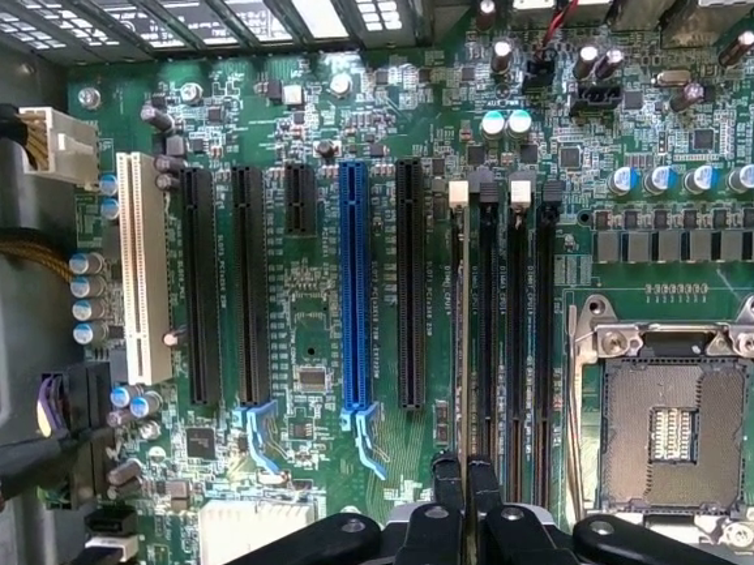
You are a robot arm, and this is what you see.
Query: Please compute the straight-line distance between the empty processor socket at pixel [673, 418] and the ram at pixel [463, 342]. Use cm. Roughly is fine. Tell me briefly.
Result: That's roughly 8 centimeters.
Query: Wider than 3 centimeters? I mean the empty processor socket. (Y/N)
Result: Y
